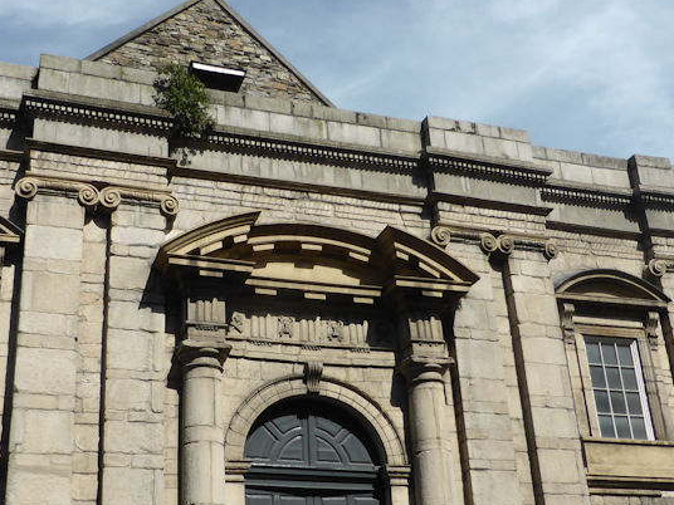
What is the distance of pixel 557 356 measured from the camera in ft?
48.5

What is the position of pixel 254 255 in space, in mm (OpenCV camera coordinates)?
(-1258, 49, 13544)

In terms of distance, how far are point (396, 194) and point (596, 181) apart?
4.32 metres

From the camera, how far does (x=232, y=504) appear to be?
39.7 feet

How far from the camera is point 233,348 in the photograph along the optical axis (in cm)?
1291

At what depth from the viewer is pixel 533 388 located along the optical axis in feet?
46.9

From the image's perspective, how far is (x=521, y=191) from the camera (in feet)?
52.9

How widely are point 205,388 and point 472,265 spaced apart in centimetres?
526

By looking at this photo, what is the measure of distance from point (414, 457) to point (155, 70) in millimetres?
7483

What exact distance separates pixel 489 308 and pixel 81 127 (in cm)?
713

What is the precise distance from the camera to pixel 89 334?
12274mm

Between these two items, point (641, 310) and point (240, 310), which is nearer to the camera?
point (240, 310)

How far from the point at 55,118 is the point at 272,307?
435cm

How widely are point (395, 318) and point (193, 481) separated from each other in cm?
437

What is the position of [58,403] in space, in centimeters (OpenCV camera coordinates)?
(-371, 201, 1152)

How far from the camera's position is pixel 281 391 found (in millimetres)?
13112

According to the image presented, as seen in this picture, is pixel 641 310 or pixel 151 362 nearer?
pixel 151 362

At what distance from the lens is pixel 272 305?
536 inches

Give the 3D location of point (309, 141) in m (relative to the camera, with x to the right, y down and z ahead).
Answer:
(-0.46, -1.84, 14.95)

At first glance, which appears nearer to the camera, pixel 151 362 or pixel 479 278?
pixel 151 362

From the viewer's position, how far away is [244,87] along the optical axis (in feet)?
55.3
